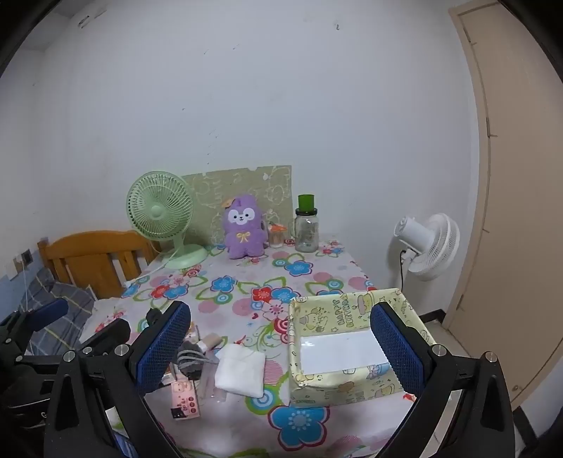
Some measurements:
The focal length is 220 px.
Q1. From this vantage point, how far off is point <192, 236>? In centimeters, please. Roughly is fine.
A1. 82 cm.

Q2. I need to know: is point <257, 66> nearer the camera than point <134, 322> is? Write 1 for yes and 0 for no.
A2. 0

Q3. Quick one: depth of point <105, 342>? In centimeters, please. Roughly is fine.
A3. 9 cm.

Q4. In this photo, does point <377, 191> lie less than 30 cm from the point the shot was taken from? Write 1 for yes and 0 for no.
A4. 0

